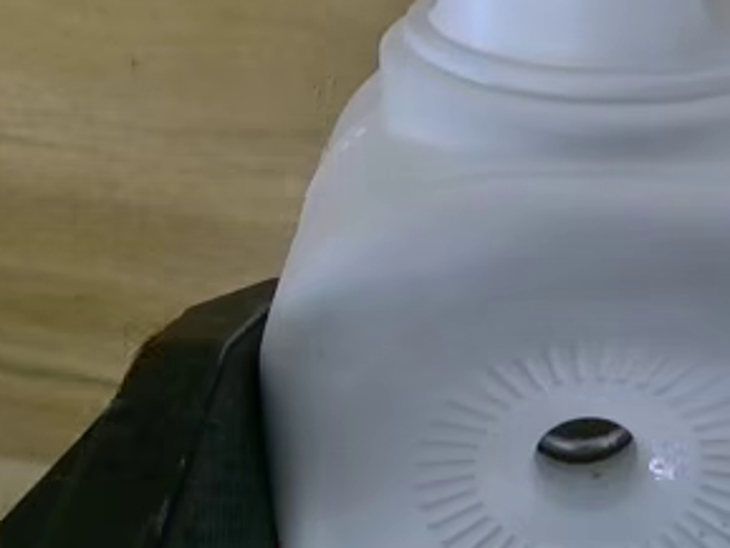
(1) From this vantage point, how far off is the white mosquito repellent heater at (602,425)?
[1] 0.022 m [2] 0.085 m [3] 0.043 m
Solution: 2
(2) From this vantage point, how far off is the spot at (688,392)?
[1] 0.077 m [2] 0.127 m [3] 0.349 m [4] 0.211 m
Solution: 1
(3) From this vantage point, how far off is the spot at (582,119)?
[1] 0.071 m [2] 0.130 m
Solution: 1
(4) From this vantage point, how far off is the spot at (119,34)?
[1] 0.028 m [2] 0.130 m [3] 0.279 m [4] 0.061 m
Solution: 2
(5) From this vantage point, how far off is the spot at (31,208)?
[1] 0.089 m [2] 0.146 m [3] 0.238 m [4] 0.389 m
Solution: 2
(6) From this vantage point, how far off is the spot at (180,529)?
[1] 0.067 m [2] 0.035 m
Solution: 1
